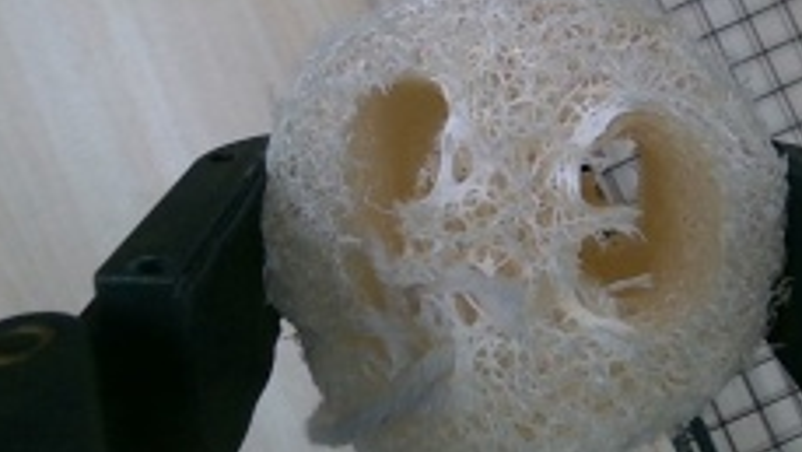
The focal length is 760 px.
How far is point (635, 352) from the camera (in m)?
0.079
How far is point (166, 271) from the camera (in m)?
0.068
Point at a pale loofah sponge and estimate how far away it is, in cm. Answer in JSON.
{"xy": [520, 285], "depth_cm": 7.9}
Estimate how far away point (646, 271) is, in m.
0.085
